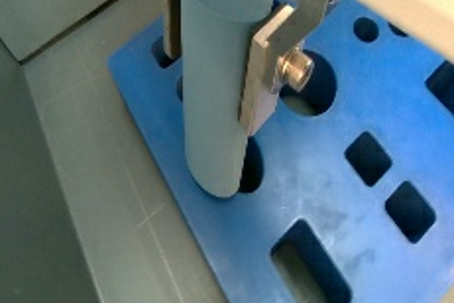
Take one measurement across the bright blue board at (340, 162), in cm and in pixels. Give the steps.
True size: about 17.5 cm
Endpoints: (197, 237), (445, 108)
Size in the image = sqrt((445 - 197)^2 + (237 - 108)^2) = 280 px
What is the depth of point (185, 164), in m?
0.21
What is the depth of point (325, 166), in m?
0.20
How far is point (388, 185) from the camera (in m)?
0.19
